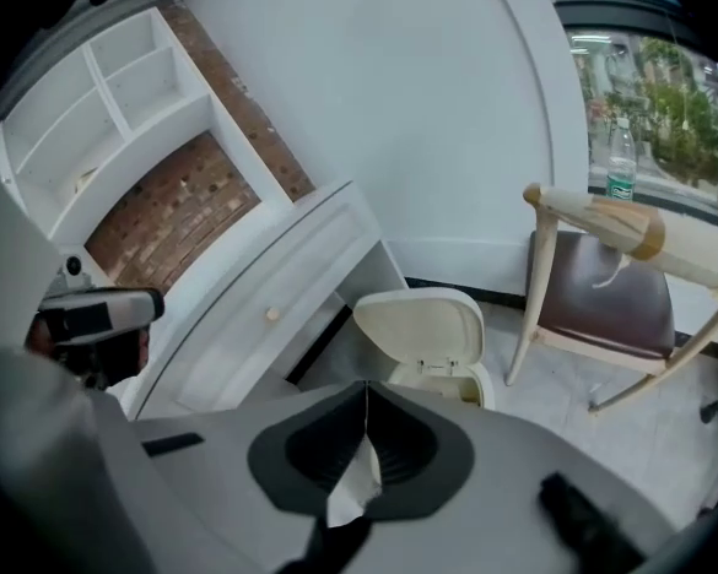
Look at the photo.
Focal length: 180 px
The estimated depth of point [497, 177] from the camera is 41.3 centimeters.
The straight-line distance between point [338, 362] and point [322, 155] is 109.9 centimeters.
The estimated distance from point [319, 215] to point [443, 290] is 25.8 centimeters.
